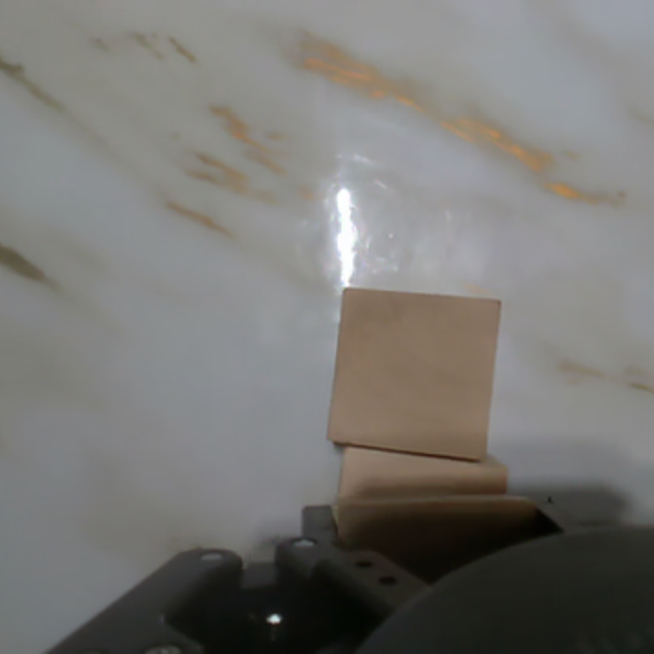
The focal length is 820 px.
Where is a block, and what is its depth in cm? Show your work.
Location: (418, 338)
Opposite edges: (406, 451), (421, 294)
Size in pixels = √((421 - 406)² + (451 - 294)²) = 158 px
Real size ≈ 4.8 cm
Depth = focal length × real size / size in pixels = 820 × 4.8 / 158 = 24.9 cm
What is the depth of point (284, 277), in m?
0.305
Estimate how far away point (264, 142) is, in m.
0.307
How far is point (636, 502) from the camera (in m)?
0.289
